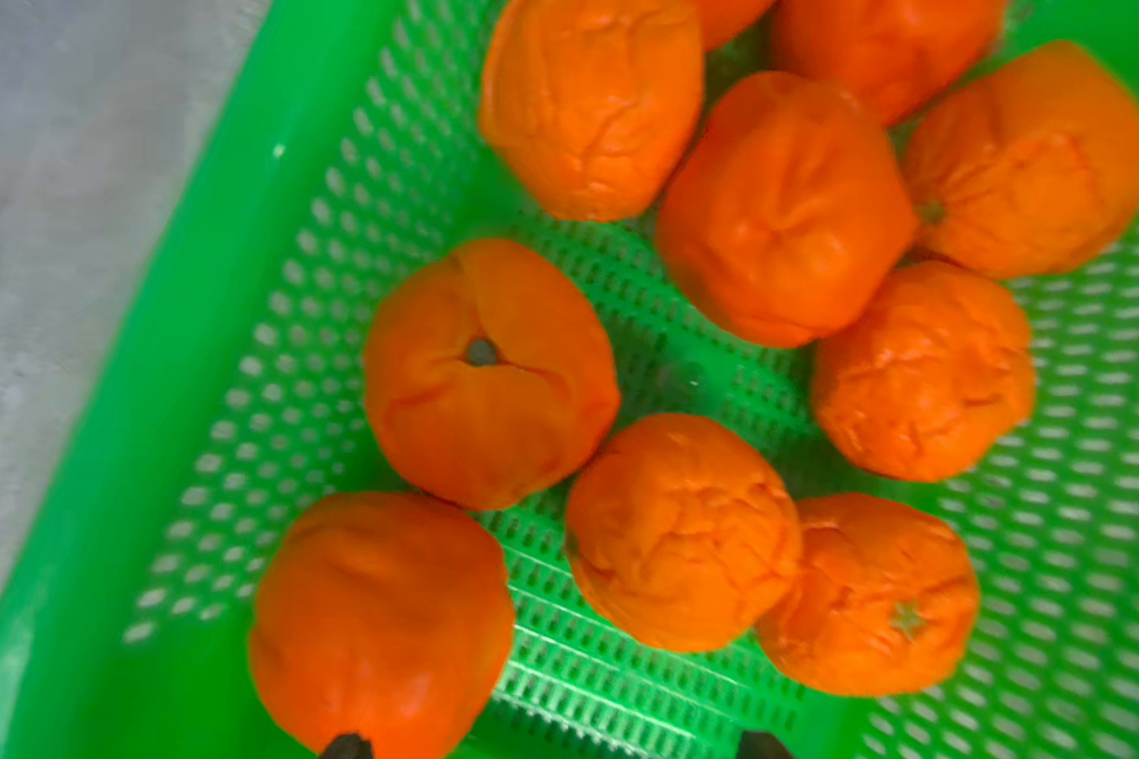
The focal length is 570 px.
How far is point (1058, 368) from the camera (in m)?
0.190
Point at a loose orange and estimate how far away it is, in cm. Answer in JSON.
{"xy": [378, 626], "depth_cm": 13.2}
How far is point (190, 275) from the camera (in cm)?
11.0
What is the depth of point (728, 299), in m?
0.168
